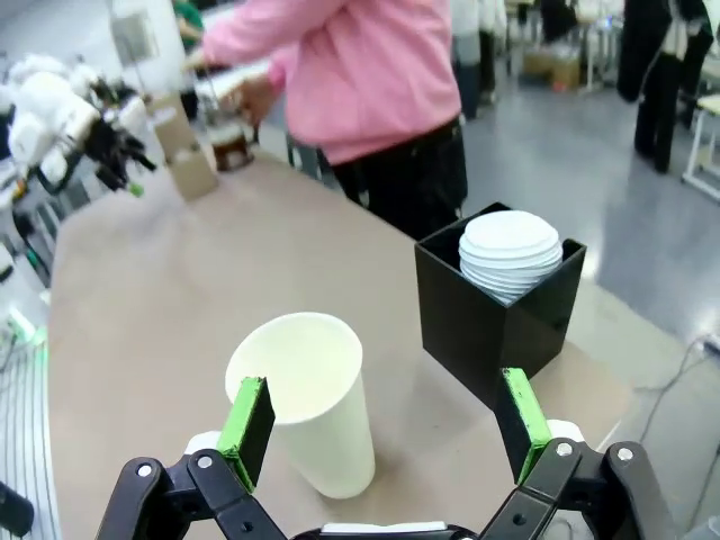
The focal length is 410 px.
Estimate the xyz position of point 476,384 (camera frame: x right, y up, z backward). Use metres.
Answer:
(0.112, -0.101, -0.376)

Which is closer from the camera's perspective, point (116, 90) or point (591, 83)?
point (116, 90)

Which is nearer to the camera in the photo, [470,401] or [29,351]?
[470,401]

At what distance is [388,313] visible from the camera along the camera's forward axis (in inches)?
19.60

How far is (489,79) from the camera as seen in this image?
3.399 m

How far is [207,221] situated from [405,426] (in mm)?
579

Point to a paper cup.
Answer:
(300, 393)

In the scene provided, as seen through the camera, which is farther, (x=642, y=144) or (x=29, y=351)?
(x=642, y=144)

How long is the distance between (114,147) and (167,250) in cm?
22.9

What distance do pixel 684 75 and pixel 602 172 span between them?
998mm

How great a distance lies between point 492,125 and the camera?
317.4 centimetres

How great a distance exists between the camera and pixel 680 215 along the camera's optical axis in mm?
1897

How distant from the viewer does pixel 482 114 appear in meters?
3.403

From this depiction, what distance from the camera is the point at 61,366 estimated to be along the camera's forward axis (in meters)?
0.515

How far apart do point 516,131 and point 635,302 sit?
1992 mm

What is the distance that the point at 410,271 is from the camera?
55.0cm

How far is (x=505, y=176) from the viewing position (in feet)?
8.157

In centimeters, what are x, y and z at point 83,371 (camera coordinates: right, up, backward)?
(-40.9, -13.7, -49.9)
